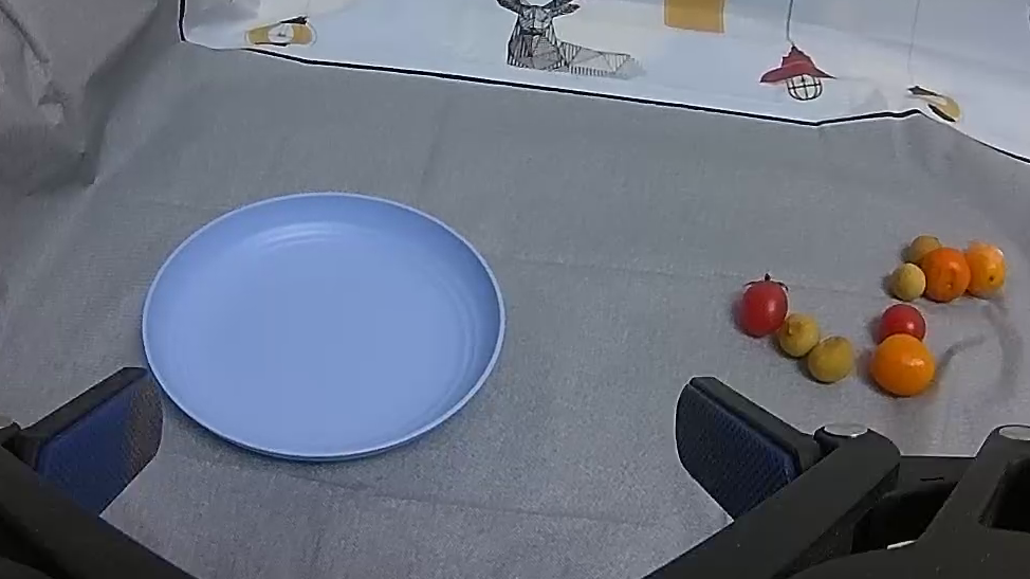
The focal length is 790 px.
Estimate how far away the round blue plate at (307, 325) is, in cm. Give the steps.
Physical size ≈ 19.3 cm
Edge pixels: (142, 326), (503, 326)
Size in the image = 503 - 142 = 361 px
Depth = focal length × physical size / size in the image = 790 × 19.3 / 361 = 42.2 cm
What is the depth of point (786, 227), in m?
0.506
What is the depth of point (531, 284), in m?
0.469
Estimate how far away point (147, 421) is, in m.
0.120
